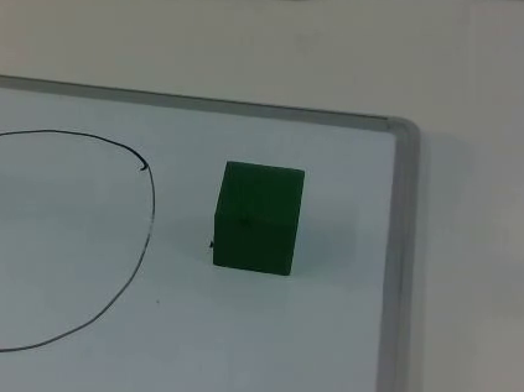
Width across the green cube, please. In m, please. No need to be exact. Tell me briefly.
The breadth of the green cube is about 0.05 m.
